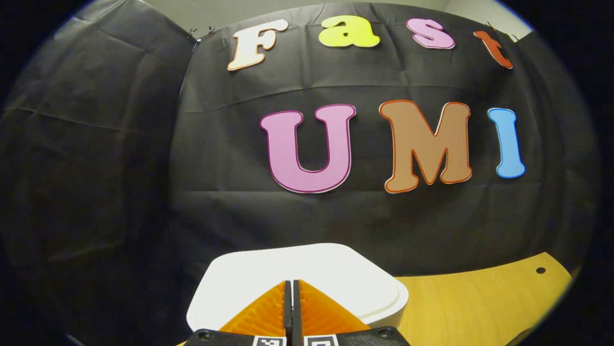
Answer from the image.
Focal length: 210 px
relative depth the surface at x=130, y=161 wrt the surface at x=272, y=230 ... -21.1 centimetres.
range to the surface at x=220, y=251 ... 69.7 centimetres.
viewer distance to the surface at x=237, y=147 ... 69.9 centimetres.
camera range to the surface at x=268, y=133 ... 66.2 centimetres.
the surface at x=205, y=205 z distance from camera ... 68.8 centimetres.
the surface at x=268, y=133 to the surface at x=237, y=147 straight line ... 13.6 centimetres.
